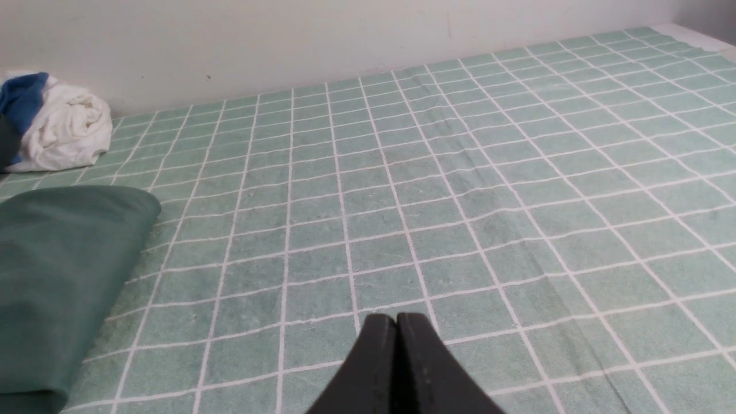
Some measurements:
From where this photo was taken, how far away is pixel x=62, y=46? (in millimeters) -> Roughly 693 millimeters from the viewpoint.
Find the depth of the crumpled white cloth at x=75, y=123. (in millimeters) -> Roughly 660 millimeters from the viewpoint.
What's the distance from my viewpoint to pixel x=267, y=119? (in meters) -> Close to 0.658 meters.
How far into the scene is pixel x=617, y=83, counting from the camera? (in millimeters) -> Somewhere near 604 millimeters.
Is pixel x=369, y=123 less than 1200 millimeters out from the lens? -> yep
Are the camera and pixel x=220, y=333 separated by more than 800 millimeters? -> nope
